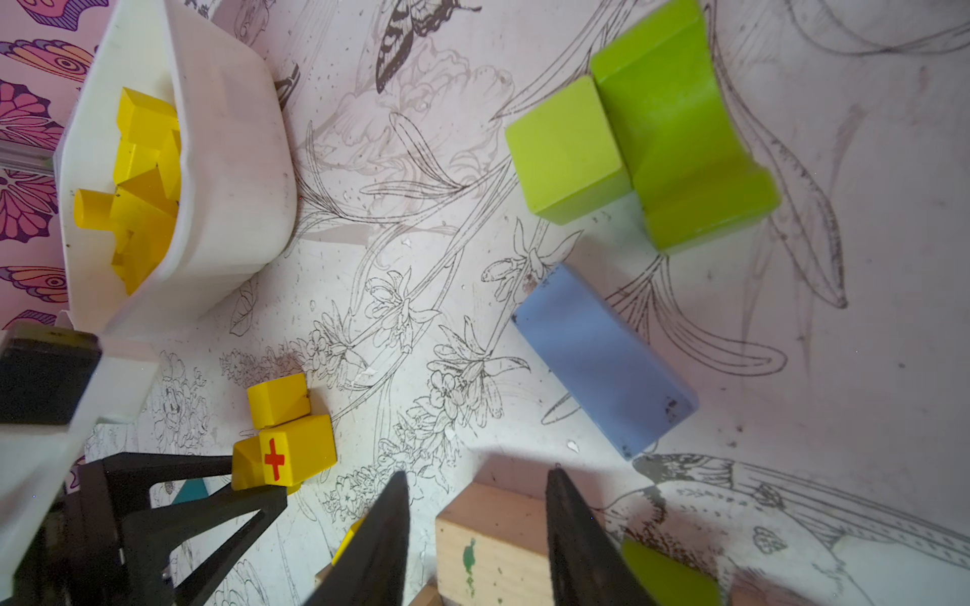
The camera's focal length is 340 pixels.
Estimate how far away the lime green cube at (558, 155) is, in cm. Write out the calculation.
Real size ~ 3.0 cm
Opposite edges: (516, 172), (614, 134)
Size in pixels = sqrt((614 - 516)**2 + (172 - 134)**2) = 105 px
Distance = focal length * real size / size in pixels = 340 * 3.0 / 105 = 9.7 cm
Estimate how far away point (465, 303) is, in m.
0.161
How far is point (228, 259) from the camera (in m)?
0.193
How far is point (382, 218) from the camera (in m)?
0.186
